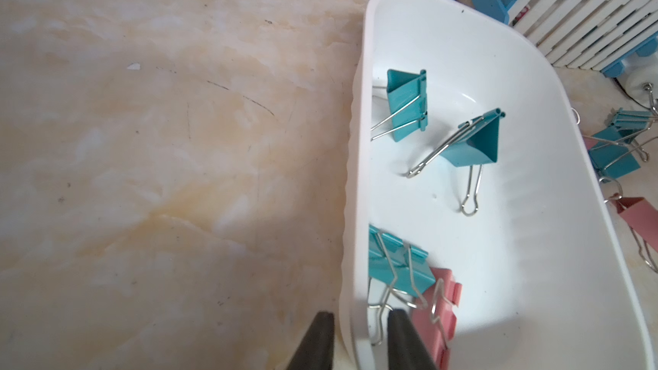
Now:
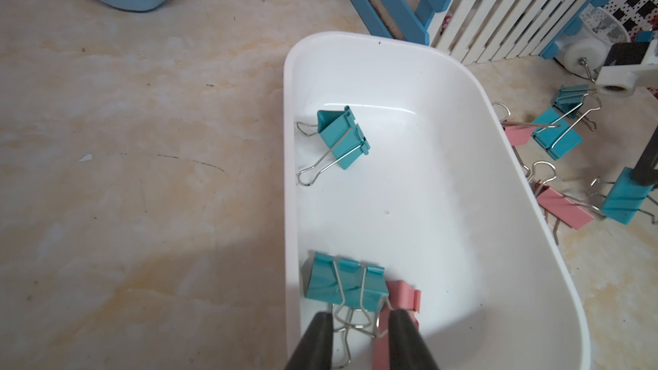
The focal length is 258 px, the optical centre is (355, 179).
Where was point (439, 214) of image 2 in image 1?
[486, 210]
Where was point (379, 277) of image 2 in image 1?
[421, 261]
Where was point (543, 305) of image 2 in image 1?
[599, 327]
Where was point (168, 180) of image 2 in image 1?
[216, 110]
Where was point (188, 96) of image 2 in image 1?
[244, 28]
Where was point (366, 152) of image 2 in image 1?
[423, 128]
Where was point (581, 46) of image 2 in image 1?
[650, 70]
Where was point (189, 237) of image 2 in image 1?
[231, 175]
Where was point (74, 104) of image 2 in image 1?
[126, 7]
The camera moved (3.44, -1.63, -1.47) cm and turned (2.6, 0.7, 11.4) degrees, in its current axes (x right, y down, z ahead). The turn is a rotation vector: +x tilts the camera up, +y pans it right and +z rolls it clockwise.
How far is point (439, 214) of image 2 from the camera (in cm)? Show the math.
In image 1: (486, 210)
Lens distortion: small
Without the rotation = (486, 210) rotated by (-2.6, -0.7, -11.4) degrees = (487, 195)
Disparity in x = 487 - 439 = 48 px
Pixels from centre = 487 - 355 = 132 px
Depth = (focal length × move right - pixels from centre × move ahead) / disparity = (258 × 3.44 - 132 × (-1.47)) / 48 = (887.52 - (-194.04)) / 48 = 1081.56 / 48 = 22.5 cm
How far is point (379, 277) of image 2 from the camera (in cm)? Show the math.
In image 1: (421, 261)
Lens distortion: small
Without the rotation = (421, 261) rotated by (-2.6, -0.7, -11.4) degrees = (435, 259)
Disparity in x = 435 - 379 = 56 px
Pixels from centre = 435 - 355 = 80 px
Depth = (focal length × move right - pixels from centre × move ahead) / disparity = (258 × 3.44 - 80 × (-1.47)) / 56 = (887.52 - (-117.6)) / 56 = 1005.12 / 56 = 17.9 cm
